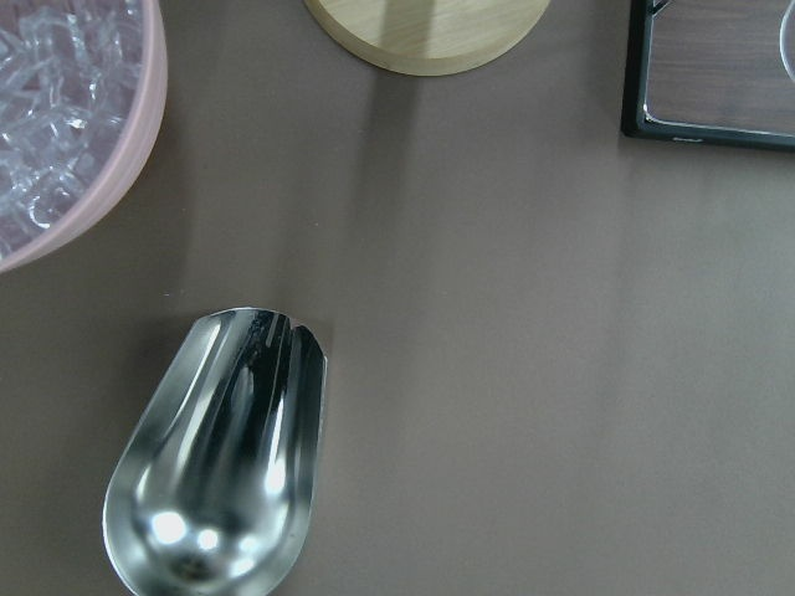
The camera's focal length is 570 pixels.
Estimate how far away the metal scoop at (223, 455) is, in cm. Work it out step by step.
Actual span ≈ 9.2 cm
Edge pixels: (128, 443), (315, 467)
Span in pixels = sqrt((315 - 128)^2 + (467 - 443)^2) = 189 px
Depth = focal length * actual span / span in pixels = 570 * 9.2 / 189 = 27.7 cm
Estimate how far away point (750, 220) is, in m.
0.32
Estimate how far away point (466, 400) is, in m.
0.32
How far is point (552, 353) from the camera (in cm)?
32.1
